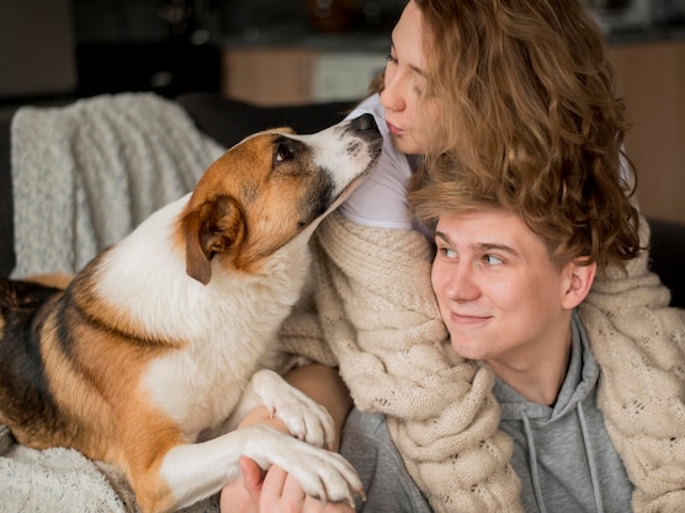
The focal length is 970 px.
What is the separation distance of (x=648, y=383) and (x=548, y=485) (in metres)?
0.27

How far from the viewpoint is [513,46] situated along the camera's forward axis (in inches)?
63.5

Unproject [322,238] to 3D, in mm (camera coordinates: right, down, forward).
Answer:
(-38, -35, 1829)

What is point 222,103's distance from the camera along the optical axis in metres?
2.64

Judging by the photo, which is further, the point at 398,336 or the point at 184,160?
the point at 184,160

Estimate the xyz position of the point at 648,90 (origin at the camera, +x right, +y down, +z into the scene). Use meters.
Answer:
(1.36, -0.74, 4.32)

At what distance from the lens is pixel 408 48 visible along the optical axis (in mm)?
1688

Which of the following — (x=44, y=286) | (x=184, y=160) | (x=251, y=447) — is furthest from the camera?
(x=184, y=160)

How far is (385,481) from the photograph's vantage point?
1764 millimetres

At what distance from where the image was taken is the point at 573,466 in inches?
72.2

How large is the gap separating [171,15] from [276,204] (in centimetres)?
374

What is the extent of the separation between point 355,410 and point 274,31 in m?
4.08

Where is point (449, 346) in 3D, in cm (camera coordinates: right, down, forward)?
(19, 16, 177)

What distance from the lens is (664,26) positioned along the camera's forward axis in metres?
4.72

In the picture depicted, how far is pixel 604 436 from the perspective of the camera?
1860mm

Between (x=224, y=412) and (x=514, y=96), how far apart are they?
0.77 meters

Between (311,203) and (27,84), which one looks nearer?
(311,203)

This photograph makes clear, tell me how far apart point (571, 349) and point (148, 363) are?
0.82m

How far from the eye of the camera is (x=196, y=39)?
516 cm

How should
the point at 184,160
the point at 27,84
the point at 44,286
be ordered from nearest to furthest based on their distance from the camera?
the point at 44,286 → the point at 184,160 → the point at 27,84

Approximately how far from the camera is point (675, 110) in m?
4.49

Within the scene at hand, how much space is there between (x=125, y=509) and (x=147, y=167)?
104cm
